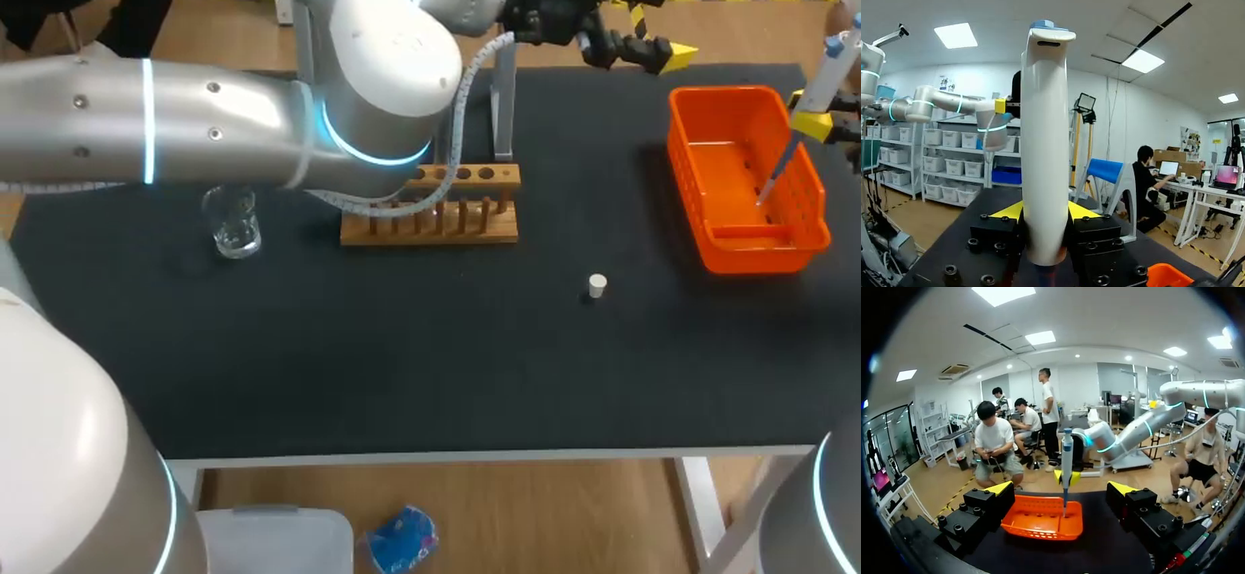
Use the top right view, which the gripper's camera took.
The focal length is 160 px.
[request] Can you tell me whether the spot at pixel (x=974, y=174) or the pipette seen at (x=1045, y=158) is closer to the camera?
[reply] the pipette seen at (x=1045, y=158)
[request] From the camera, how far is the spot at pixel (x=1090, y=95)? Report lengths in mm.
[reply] 2937 millimetres
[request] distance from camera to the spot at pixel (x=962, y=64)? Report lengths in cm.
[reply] 256.6 centimetres
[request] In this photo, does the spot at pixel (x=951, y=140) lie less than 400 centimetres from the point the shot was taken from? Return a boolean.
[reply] true
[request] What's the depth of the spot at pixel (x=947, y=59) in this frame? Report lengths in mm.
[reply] 2335 millimetres
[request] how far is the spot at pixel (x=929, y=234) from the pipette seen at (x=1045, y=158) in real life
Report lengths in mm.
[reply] 1977 millimetres
